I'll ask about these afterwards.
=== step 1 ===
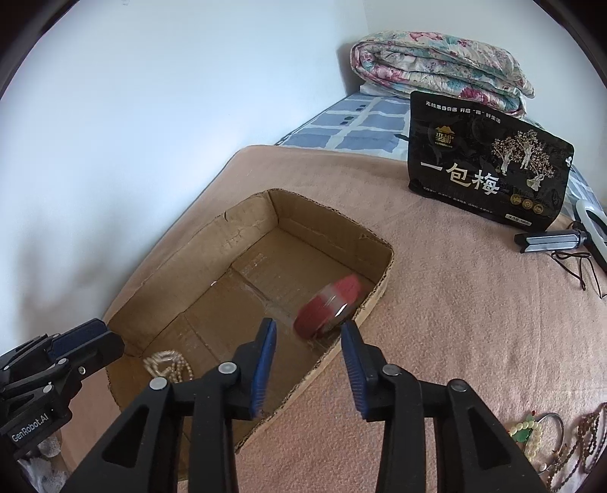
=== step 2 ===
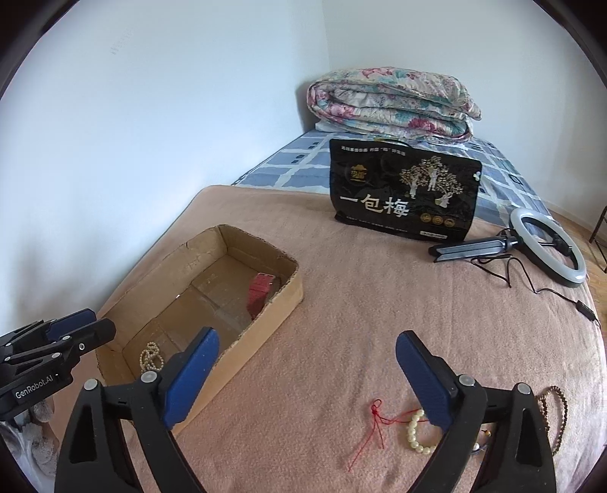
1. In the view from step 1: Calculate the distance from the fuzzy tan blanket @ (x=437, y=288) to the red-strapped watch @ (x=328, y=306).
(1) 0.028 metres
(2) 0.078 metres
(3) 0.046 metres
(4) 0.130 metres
4
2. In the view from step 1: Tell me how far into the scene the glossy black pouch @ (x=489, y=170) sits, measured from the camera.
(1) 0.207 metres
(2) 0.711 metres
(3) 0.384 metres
1
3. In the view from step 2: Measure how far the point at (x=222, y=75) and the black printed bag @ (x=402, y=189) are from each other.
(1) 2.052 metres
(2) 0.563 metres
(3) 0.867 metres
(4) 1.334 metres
2
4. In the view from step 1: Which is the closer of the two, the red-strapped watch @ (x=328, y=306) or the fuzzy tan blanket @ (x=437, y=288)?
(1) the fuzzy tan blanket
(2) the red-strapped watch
2
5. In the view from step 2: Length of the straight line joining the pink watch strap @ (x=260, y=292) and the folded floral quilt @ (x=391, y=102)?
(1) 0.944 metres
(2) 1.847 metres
1
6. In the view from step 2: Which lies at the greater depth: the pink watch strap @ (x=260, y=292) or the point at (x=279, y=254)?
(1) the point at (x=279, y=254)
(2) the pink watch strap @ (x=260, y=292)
1
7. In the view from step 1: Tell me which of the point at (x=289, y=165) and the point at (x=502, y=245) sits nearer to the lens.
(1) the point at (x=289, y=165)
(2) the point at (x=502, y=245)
2
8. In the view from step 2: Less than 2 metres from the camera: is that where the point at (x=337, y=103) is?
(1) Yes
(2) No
1
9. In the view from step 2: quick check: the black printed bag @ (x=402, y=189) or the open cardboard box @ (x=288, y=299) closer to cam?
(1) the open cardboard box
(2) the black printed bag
1
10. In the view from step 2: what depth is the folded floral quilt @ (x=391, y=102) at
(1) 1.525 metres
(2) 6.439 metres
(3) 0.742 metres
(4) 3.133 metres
3
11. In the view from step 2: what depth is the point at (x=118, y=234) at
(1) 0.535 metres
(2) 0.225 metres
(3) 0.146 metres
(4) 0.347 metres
4
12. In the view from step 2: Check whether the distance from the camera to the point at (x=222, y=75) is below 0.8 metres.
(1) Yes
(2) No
1
